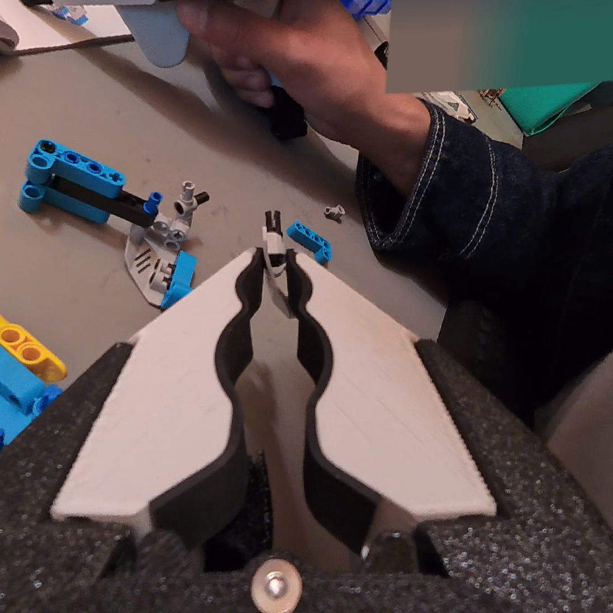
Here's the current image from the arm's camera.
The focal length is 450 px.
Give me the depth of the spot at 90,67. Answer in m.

0.220 meters

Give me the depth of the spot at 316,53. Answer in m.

0.254 meters

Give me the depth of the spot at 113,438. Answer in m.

0.072 meters

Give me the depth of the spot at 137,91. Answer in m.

0.236 meters

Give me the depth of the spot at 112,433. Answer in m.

0.073 meters

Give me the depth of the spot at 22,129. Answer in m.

0.177 meters

